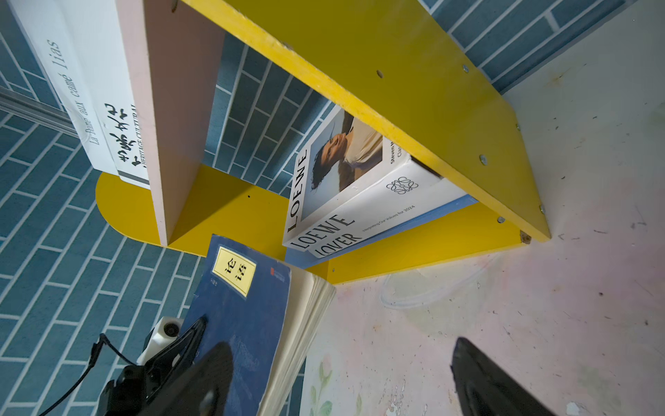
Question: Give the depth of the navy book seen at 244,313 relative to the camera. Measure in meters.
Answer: 0.212

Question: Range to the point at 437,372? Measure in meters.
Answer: 0.342

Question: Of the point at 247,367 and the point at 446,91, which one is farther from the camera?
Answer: point at 446,91

